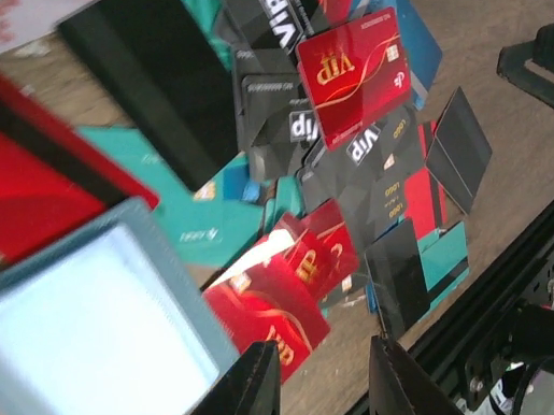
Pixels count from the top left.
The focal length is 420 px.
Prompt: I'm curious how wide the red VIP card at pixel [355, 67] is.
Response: Measured across, the red VIP card at pixel [355, 67] comes to 0.060 m.

